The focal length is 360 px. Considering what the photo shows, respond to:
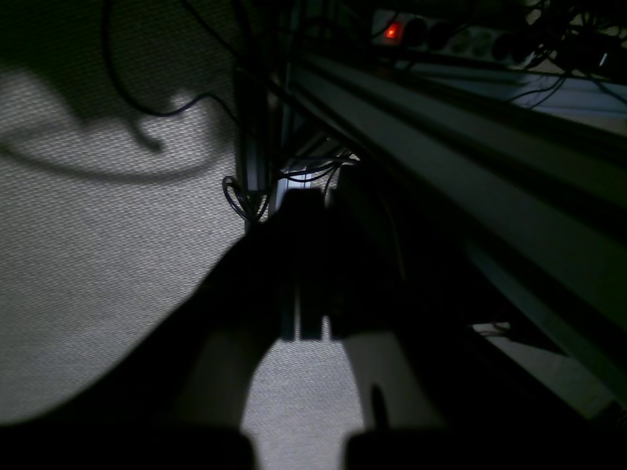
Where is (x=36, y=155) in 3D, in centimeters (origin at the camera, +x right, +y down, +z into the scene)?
(-41.2, -11.9, 52.2)

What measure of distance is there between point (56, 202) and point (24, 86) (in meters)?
0.171

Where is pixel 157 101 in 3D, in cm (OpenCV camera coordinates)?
(-23.1, -19.7, 52.3)

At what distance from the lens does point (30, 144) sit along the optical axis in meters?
0.514

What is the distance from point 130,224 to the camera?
602mm

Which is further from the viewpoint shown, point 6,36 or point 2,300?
point 2,300

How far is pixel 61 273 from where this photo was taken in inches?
24.27

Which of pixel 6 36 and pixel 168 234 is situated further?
pixel 168 234

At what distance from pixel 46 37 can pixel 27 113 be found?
109mm

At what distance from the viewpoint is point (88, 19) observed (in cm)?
46.1

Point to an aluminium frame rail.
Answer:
(507, 196)

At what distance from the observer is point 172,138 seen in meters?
0.551

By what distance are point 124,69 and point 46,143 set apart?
0.532 feet

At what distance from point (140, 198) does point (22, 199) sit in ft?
0.562

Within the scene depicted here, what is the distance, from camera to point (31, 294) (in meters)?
0.623

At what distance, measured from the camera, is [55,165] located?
534 millimetres

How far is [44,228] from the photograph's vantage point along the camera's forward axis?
57.4 cm
